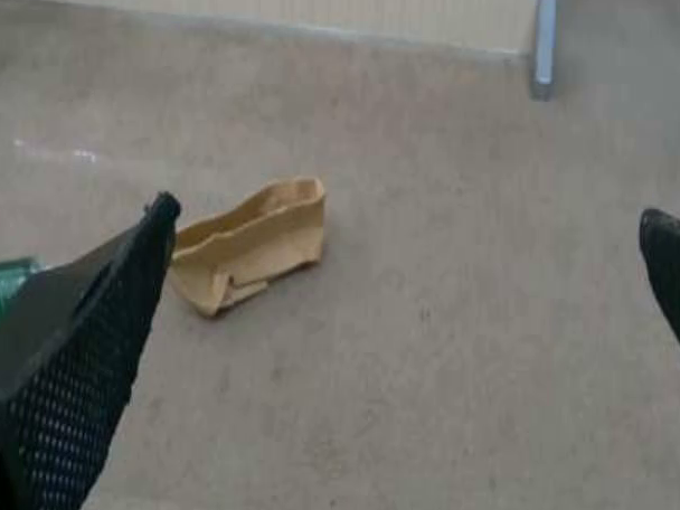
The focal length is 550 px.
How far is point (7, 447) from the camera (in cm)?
7.0
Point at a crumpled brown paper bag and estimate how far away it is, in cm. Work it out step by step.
Location: (254, 241)
Opposite edges: (173, 285), (324, 207)
Size in the image = √((324 − 173)² + (285 − 207)²) = 170 px
True size ≈ 18.5 cm
Distance from the camera = focal length × true size / size in the image = 550 × 18.5 / 170 = 59.9 cm
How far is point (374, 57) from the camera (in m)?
1.058
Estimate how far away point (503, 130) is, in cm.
90.6
